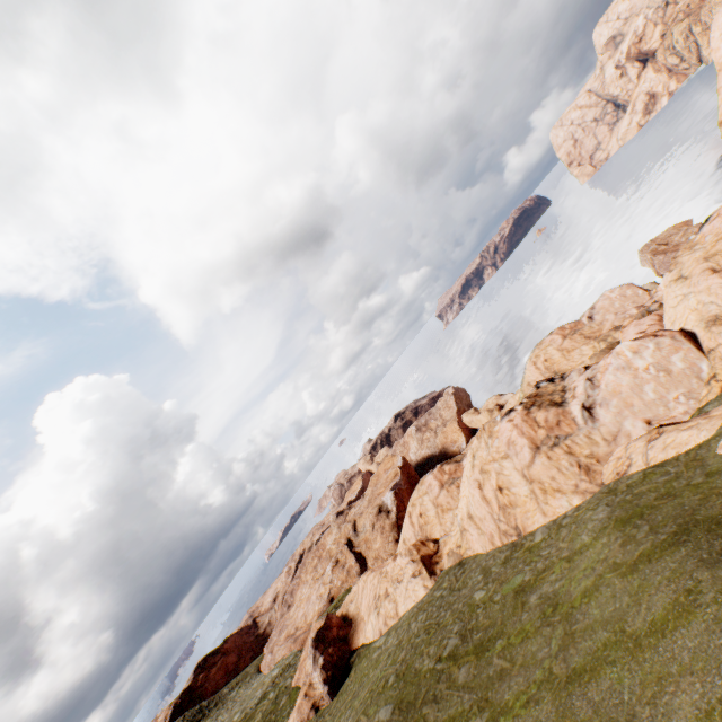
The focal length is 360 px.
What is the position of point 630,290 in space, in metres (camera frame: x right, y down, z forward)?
(32.84, -8.61, 44.06)

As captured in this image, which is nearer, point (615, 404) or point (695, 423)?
point (695, 423)

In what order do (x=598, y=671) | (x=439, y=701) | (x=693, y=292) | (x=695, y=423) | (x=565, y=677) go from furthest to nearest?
(x=693, y=292) → (x=695, y=423) → (x=439, y=701) → (x=565, y=677) → (x=598, y=671)

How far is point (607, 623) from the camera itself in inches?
436

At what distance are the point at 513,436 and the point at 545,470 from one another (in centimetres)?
286

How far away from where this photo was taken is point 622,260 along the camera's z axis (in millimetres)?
70750

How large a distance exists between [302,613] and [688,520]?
185 ft

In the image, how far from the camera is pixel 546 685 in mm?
11320

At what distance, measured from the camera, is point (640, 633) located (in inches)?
379

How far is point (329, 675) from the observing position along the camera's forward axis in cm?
2786

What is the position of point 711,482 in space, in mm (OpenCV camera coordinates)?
(12432, 4304, 12812)

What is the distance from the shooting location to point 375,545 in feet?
169

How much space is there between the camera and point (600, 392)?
70.3 ft

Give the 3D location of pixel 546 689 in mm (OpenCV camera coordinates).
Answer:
(5735, 10163, 11156)

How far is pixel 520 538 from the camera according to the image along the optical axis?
21.9 meters

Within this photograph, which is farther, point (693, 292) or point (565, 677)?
point (693, 292)

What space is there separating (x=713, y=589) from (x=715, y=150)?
94.1 meters

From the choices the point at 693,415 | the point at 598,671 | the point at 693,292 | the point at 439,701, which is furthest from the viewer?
the point at 693,292

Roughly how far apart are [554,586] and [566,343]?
36.7 m

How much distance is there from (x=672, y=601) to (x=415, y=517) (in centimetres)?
2990

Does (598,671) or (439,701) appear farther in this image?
(439,701)

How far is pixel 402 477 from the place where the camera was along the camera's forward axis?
59.4 metres

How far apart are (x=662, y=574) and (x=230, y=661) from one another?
80.9 metres
